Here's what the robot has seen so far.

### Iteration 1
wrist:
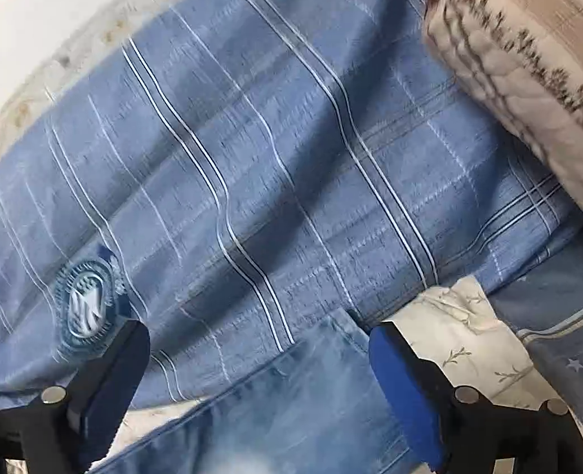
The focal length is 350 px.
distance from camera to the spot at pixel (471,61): 190 mm
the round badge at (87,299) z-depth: 375 mm
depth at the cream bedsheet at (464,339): 252 mm

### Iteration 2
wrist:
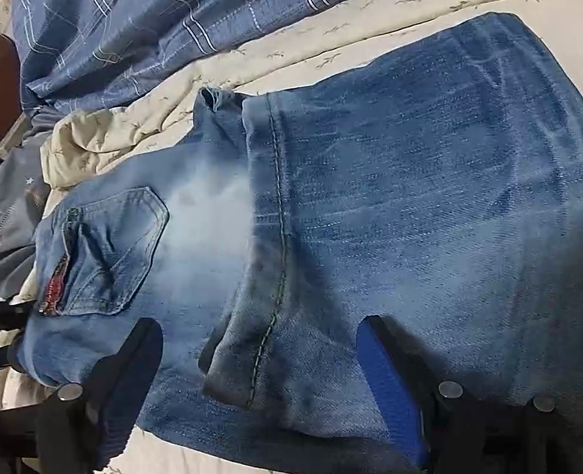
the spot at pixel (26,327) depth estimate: 196 mm

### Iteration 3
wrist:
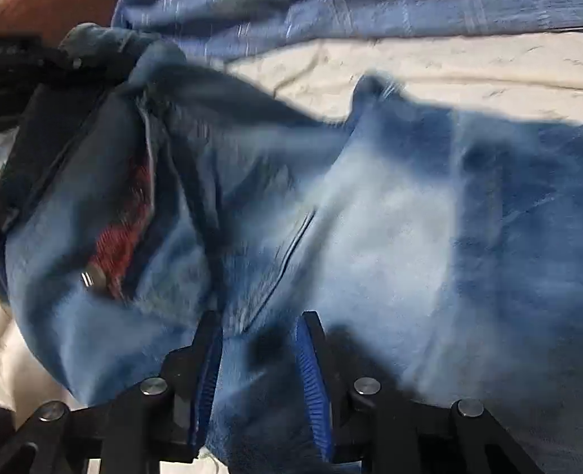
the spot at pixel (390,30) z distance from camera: 329 mm
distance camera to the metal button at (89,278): 136 mm
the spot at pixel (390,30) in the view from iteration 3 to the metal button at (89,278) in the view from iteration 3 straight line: 376 mm
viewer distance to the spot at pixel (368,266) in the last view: 145 mm

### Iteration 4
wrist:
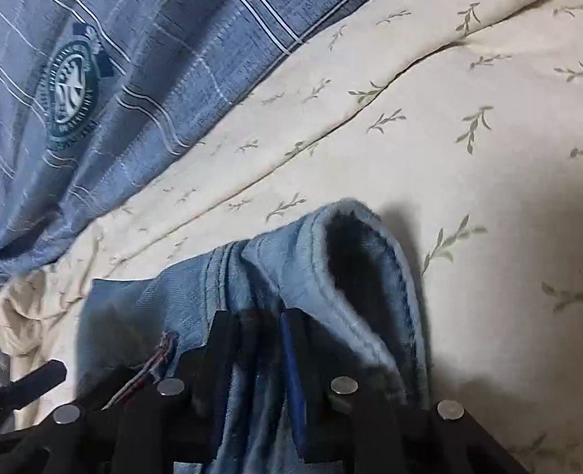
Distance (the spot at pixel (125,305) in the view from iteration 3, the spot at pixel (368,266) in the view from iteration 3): 106 mm
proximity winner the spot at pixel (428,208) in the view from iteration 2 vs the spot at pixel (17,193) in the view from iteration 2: The spot at pixel (428,208) in the view from iteration 2

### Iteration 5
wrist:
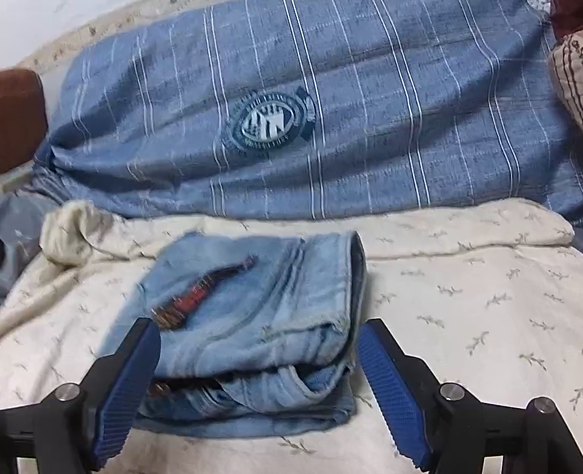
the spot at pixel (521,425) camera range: 65 mm
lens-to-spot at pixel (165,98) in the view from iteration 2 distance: 438 mm
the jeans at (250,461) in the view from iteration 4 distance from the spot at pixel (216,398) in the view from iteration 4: 41 mm
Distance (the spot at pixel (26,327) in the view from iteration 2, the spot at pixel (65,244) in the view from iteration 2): 74 mm
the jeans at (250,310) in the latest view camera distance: 260 mm
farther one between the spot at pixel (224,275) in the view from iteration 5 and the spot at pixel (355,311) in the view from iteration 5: The spot at pixel (224,275) in the view from iteration 5
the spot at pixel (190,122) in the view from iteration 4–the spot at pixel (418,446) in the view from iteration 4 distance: 335 mm
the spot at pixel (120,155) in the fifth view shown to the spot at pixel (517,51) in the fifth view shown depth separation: 146 mm
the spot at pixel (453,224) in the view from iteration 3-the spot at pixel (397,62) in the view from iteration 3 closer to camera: The spot at pixel (453,224) in the view from iteration 3
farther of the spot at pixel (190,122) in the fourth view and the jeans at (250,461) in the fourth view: The spot at pixel (190,122) in the fourth view
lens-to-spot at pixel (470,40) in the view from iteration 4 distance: 147 mm
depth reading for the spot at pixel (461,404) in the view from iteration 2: 70 mm
